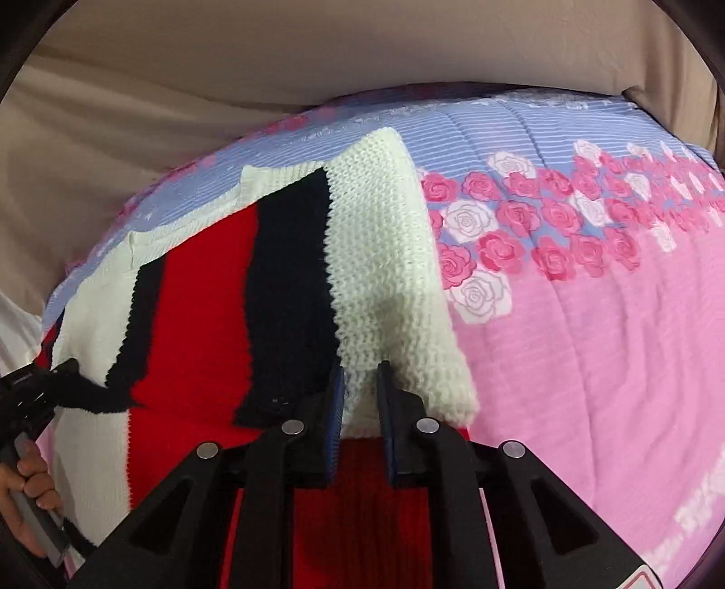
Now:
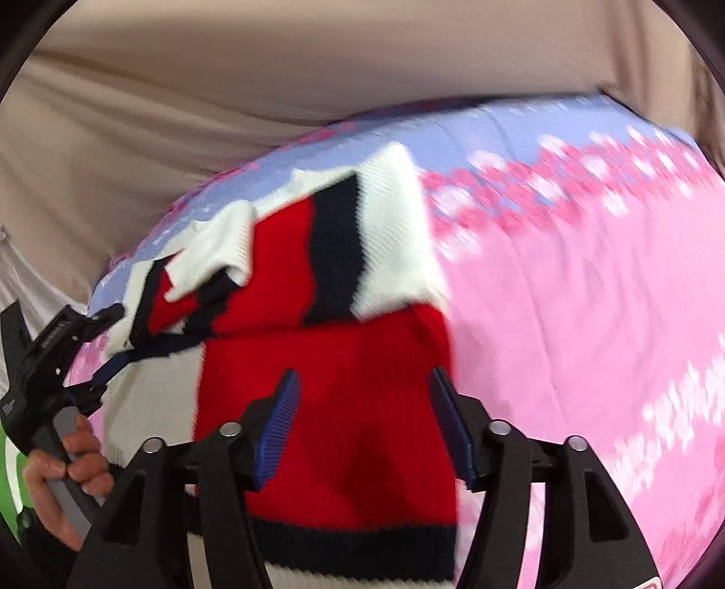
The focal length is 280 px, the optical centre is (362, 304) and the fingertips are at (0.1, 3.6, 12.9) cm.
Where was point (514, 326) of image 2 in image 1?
[560, 434]
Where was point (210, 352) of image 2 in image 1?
[134, 423]
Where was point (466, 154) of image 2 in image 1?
[481, 153]
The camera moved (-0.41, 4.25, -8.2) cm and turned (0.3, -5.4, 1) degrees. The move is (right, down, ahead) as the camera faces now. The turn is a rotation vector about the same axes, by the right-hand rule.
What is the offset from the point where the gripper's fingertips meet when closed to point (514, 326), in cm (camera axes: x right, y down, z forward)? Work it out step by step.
In image 1: (560, 434)
Lens distortion: too large to triangulate
Depth by eye ≈ 16.2 cm
Right of the camera ≈ 9.9 cm
Down from the camera ≈ 1.4 cm
From the fingertips = (right, down, depth) - fingertips = (9.9, 1.4, 16.2) - (0.1, 3.6, 12.9) = (9.8, -2.2, 3.3) cm
Is that point where the fingertips would close? no
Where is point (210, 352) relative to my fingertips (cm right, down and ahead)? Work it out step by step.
In image 1: (134, 423)
Lens distortion: too large to triangulate
Depth by eye ≈ 23.4 cm
Right of the camera ≈ -14.5 cm
Down from the camera ≈ 4.5 cm
From the fingertips = (right, down, depth) - fingertips = (-14.5, 4.5, 23.4) - (0.1, 3.6, 12.9) = (-14.6, 0.9, 10.5) cm
Is that point where the fingertips would close? no
